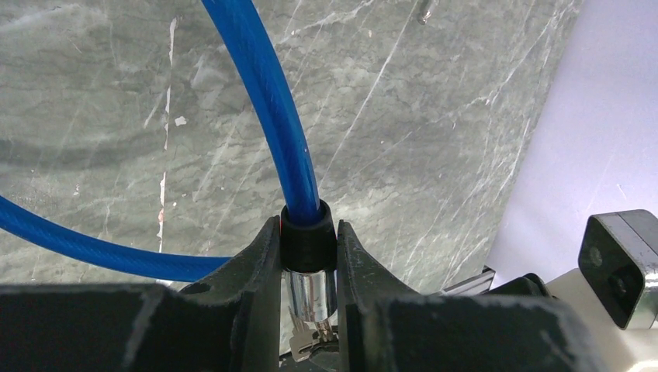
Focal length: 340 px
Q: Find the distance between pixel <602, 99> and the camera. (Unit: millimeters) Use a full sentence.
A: Pixel <602, 99> appears at a camera distance of 556 millimeters.
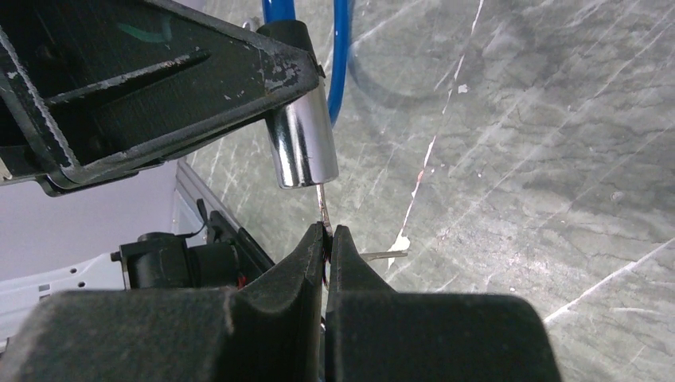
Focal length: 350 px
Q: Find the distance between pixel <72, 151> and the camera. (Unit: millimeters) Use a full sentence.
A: Pixel <72, 151> appears at a camera distance of 101 millimeters.
